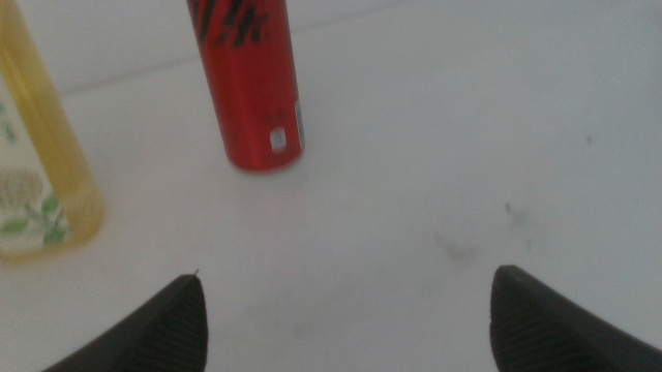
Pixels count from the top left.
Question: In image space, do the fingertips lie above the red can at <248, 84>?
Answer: no

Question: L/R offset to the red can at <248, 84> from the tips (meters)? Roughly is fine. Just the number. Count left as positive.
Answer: 0.05

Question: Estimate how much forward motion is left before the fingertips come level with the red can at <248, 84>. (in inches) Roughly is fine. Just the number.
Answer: 7

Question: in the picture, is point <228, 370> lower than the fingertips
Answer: yes

